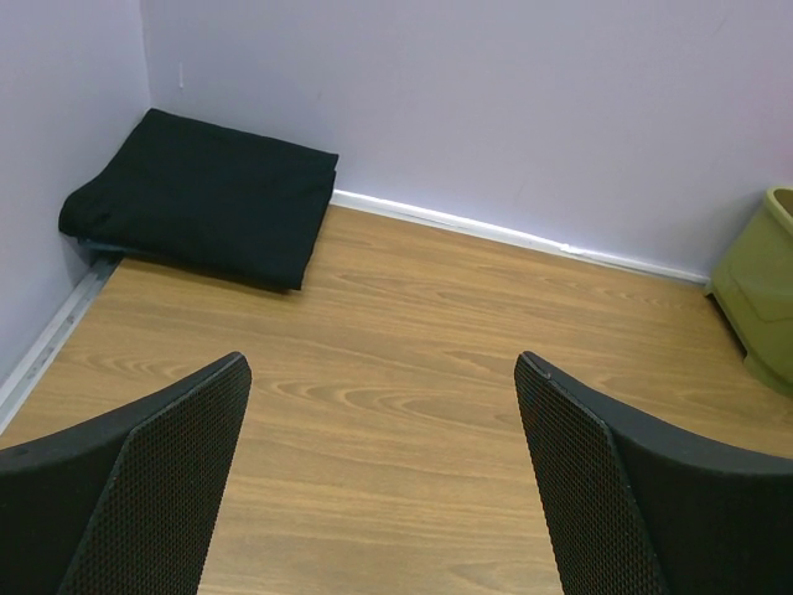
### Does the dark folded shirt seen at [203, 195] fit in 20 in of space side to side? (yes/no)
Yes.

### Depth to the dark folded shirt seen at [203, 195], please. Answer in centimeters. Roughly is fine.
54 cm.

